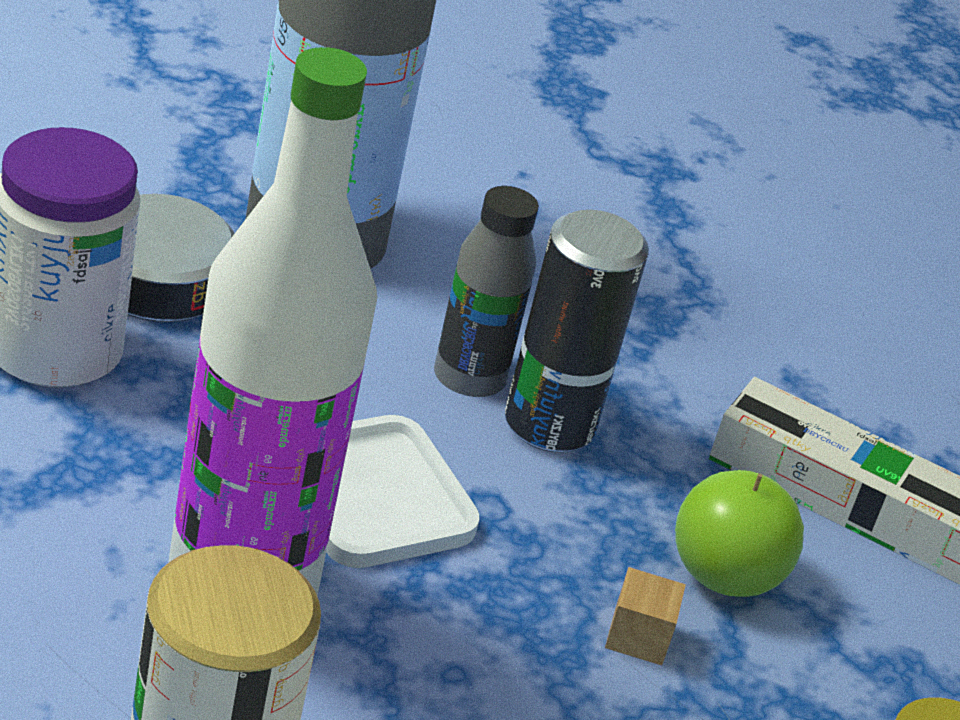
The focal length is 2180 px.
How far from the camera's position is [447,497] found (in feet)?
3.825

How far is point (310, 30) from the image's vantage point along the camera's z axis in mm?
1208

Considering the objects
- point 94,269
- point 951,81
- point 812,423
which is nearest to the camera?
point 94,269

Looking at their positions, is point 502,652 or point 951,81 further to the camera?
point 951,81

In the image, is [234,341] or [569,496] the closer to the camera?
[234,341]

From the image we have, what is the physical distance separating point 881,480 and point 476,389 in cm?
23.1

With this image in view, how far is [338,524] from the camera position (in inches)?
44.61

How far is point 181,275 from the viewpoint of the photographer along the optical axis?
48.14 inches

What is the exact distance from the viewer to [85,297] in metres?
1.140

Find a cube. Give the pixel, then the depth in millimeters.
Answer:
[645, 616], 1085 millimeters

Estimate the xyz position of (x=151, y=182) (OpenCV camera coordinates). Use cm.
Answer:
(-20.3, -11.0, 134.7)

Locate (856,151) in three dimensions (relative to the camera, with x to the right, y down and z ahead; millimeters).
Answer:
(266, -147, 1541)

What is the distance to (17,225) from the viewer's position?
1.115 meters

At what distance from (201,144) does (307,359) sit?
46.4 centimetres

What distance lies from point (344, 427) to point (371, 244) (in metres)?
0.315

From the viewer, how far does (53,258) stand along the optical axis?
3.673ft

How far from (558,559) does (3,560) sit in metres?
0.286

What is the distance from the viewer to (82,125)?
1382 millimetres
